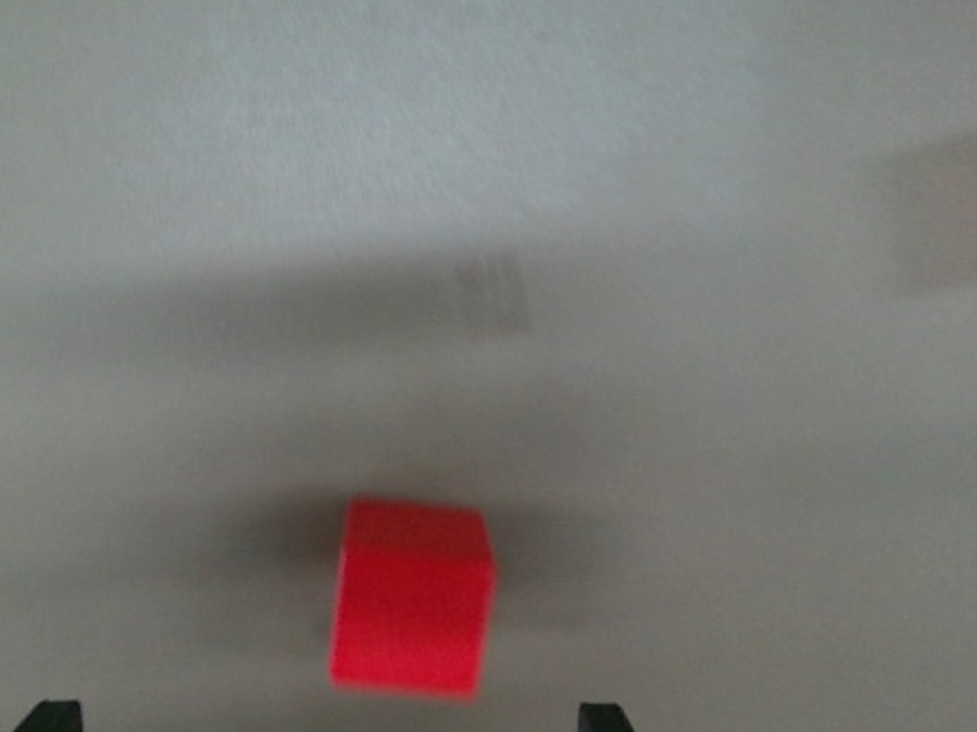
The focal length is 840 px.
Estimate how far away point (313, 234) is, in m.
0.287
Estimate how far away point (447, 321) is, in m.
0.294
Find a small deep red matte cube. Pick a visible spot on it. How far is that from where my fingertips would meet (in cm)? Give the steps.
Where the fingertips would meet: pixel (333, 722), depth: about 16.4 cm
Small deep red matte cube: pixel (414, 596), depth: about 26.5 cm
Forward = object depth - fingertip depth = 26.5 - 16.4 = 10.1 cm
Right of the fingertips: about 1.9 cm
Down from the fingertips: about -0.2 cm
Distance = sqrt(forward^2 + right^2 + down^2) = sqrt(10.1^2 + 1.9^2 + (-0.2)^2) = 10.3 cm
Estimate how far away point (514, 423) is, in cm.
30.3
